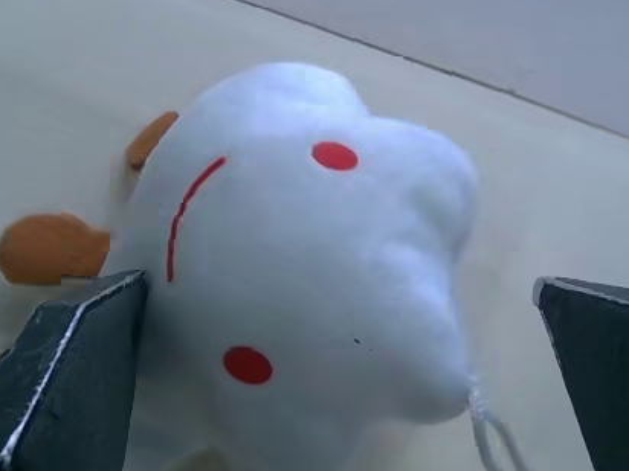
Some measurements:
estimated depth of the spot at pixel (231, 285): 8.9 cm
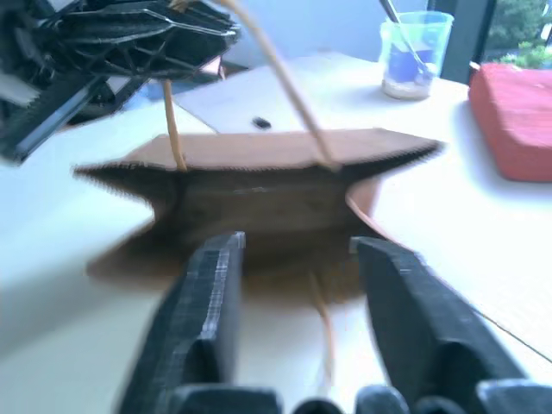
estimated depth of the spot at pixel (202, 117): 51.0 cm
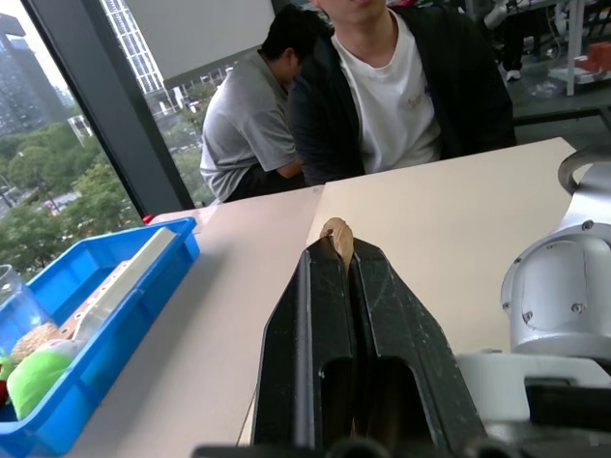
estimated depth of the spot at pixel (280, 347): 6.3 cm
